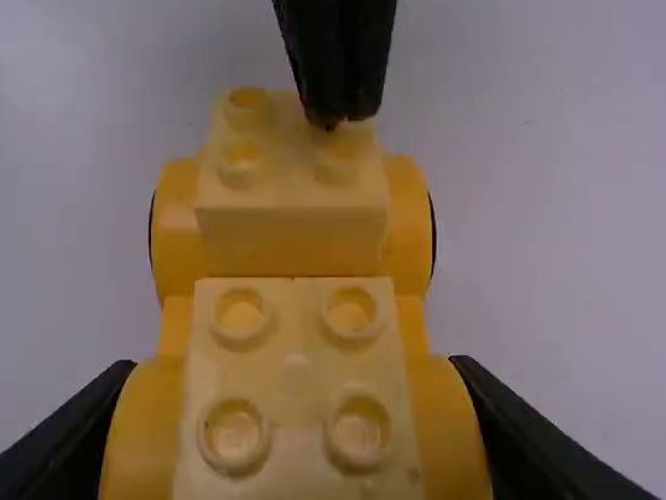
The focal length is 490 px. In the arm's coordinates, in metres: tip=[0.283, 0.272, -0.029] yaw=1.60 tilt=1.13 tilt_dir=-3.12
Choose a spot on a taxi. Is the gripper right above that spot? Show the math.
Taxi: pixel (295, 333)
Spot straight below the gripper: (299, 386)
Offset right in the picture ≈ -0.001 m
Offset up in the picture ≈ -0.001 m
Picture right, in the arm's axes = (cos(yaw), sin(yaw)) = (cos(1.60), sin(1.60)) = (-0.029, 1.000)
Picture up, in the arm's axes = (-sin(yaw), cos(yaw)) = (-1.000, -0.029)
Move = offset right * picture right + offset up * picture up = -0.001 * (-0.029, 1.000) + (-0.001) * (-1.000, -0.029) = (0.001, -0.001) m
New position = tip + move = (0.283, 0.272) + (0.001, -0.001) = (0.284, 0.271) m
Length of the move = sqrt(0.001^2 + (-0.001)^2) = 0.001 m
Lined up (within 0.02 m)? 0.001 < 0.02, so yes
